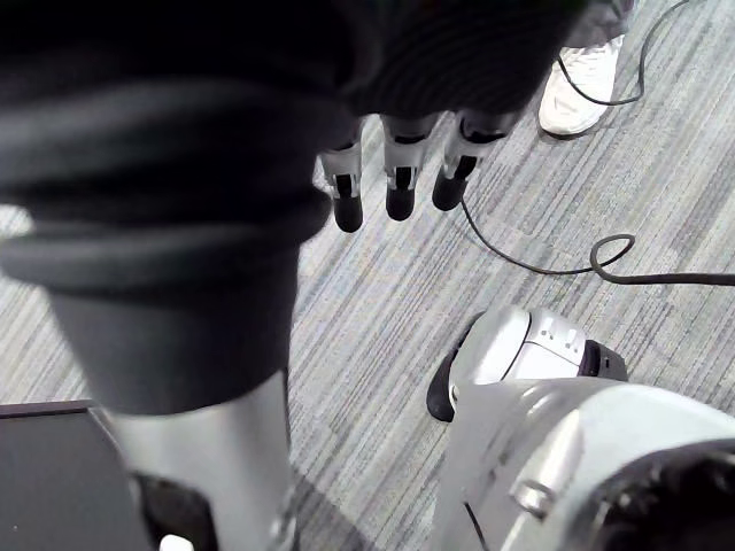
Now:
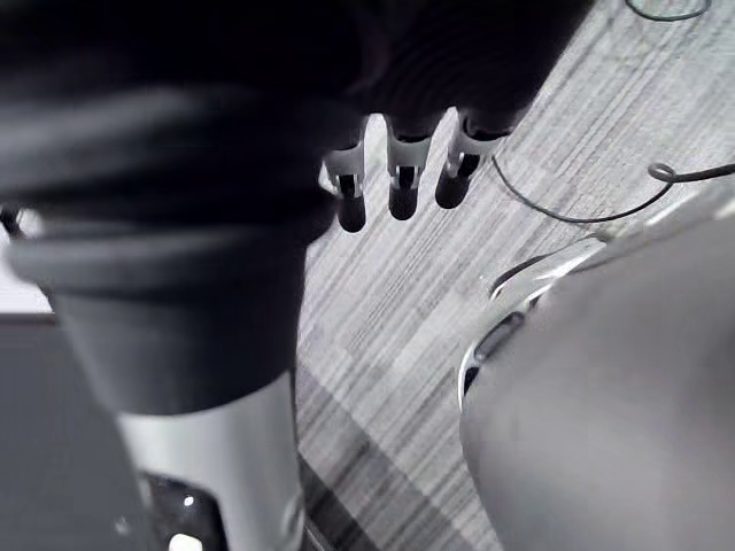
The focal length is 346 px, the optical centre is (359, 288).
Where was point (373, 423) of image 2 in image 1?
[367, 516]
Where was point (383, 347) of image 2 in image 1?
[372, 420]
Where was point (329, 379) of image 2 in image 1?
[310, 465]
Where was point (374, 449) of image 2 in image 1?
[369, 548]
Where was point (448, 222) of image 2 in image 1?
[433, 281]
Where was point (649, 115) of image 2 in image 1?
[607, 182]
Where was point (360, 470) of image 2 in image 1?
out of view
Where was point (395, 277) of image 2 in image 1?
[382, 340]
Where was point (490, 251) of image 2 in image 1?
[479, 310]
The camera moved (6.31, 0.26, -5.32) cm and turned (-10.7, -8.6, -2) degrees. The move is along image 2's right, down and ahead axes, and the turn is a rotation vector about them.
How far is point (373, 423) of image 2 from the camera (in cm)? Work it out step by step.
Match in image 1: (367, 516)
Lens distortion: small
Without the rotation = (367, 516) rotated by (10.7, 8.6, 2) degrees = (410, 436)
Shift in x = 410 − 373 = 37 px
Pixels from centre = 410 − 359 = 51 px
Depth = (focal length × move right − pixels from centre × move ahead) / shift = (346 × 6.31 − 51 × (-5.32)) / 37 = (2183.26 − (-271.32)) / 37 = 2454.58 / 37 = 66.3 cm
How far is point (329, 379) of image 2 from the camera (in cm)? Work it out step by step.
Match in image 1: (310, 465)
Lens distortion: small
Without the rotation = (310, 465) rotated by (10.7, 8.6, 2) degrees = (359, 388)
Shift in x = 359 − 329 = 30 px
Pixels from centre = 359 − 359 = 0 px
Depth = (focal length × move right − pixels from centre × move ahead) / shift = (346 × 6.31 − 0 × (-5.32)) / 30 = (2183.26 − 0) / 30 = 2183.26 / 30 = 72.8 cm
